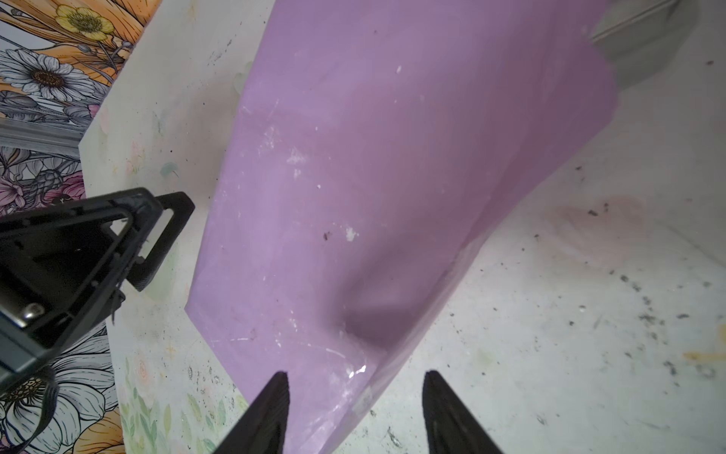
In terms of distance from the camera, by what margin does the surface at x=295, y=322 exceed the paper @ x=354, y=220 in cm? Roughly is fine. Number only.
2

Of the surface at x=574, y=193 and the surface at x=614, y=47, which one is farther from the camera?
surface at x=574, y=193

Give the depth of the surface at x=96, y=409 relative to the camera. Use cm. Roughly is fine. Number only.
57

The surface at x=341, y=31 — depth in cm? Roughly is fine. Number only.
11

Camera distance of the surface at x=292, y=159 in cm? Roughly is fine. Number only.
12

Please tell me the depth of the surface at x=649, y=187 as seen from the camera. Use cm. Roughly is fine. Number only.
11

